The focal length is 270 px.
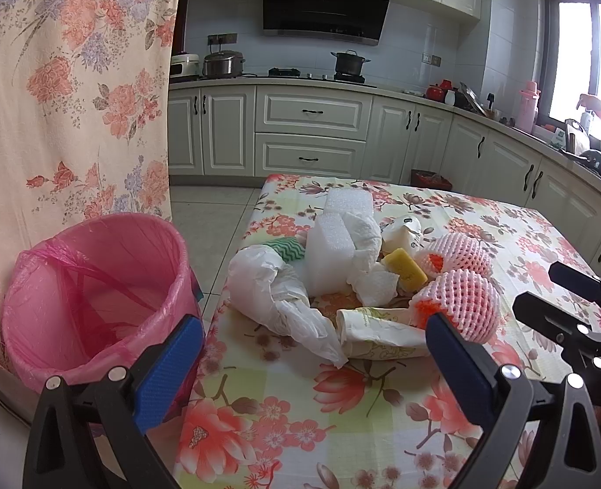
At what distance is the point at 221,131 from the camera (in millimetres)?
1646

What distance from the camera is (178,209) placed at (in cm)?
164.2

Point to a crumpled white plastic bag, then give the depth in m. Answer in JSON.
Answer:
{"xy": [271, 290], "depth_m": 0.248}

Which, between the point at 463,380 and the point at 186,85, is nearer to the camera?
the point at 463,380

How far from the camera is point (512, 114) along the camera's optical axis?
138.3 centimetres

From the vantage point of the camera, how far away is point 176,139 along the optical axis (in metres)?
1.673

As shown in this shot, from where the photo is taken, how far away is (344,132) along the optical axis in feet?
5.314

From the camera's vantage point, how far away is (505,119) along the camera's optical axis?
4.568 feet

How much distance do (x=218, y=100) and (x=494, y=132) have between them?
5.467 feet

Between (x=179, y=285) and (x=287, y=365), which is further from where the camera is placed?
(x=287, y=365)

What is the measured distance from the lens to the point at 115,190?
17.27 inches

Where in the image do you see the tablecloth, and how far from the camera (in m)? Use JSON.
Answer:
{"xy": [271, 417], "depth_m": 0.193}

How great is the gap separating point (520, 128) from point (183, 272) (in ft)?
6.715

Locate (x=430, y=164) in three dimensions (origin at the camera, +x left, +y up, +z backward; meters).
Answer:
(-0.913, 0.568, -1.694)

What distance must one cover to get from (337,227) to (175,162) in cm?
188.8

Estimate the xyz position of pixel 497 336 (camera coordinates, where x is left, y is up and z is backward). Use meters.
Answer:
(-0.242, -0.115, -0.253)

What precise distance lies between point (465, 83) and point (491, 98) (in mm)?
353

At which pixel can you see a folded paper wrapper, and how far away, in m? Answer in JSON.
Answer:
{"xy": [376, 332], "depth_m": 0.216}

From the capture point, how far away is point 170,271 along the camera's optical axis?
1.042 ft

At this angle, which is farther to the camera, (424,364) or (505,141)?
(505,141)
